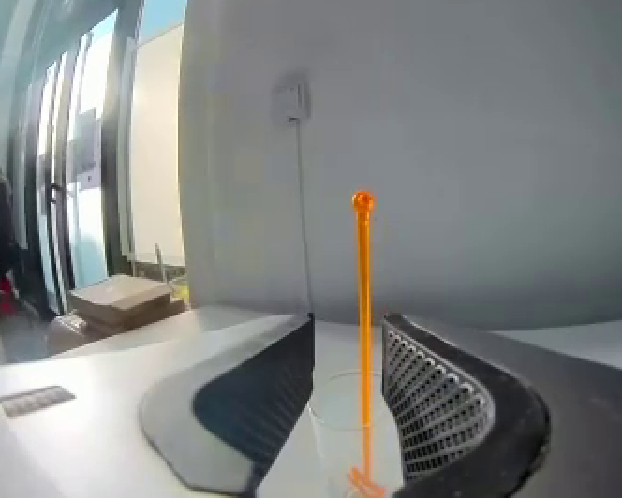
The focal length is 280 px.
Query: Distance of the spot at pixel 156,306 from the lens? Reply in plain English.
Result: About 72.9 cm from the camera.
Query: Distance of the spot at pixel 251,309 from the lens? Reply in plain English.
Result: About 77.5 cm from the camera.
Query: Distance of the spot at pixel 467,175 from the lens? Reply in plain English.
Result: About 49.6 cm from the camera.
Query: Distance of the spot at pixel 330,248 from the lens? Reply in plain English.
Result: About 65.3 cm from the camera.
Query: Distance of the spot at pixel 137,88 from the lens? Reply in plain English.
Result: About 129.5 cm from the camera.
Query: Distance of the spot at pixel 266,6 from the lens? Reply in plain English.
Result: About 59.5 cm from the camera.
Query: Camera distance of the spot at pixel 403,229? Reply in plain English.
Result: Somewhere near 57.5 cm.
